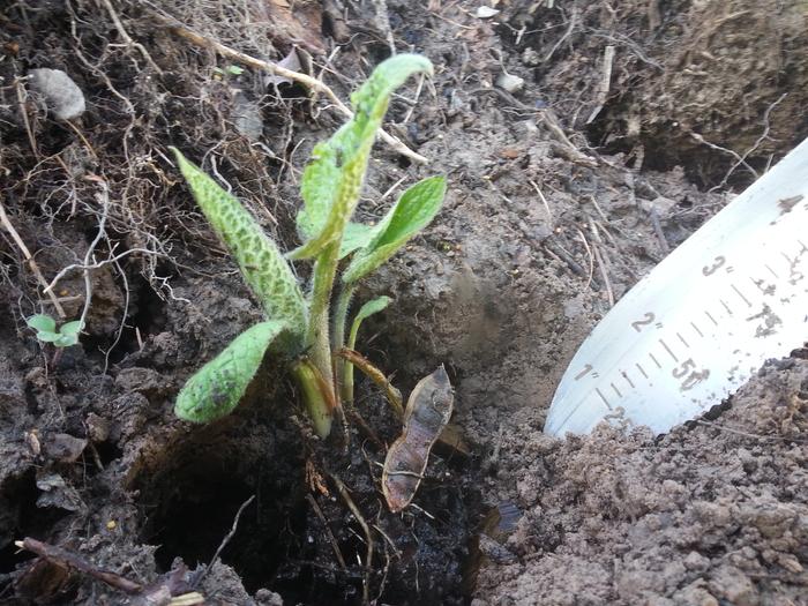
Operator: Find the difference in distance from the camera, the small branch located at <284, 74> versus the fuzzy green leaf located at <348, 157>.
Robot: 10.1 cm.
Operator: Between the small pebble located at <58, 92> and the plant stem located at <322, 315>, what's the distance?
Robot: 11.0 cm.
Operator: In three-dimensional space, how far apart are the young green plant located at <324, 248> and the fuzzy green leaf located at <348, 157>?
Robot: 3.0 cm.
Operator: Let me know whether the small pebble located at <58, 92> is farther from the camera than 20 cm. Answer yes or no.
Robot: Yes.
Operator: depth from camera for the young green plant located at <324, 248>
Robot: 29.7 cm.
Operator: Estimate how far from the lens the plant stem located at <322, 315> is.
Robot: 31.6 cm.
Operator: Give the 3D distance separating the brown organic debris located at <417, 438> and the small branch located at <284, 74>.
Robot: 14.3 cm.
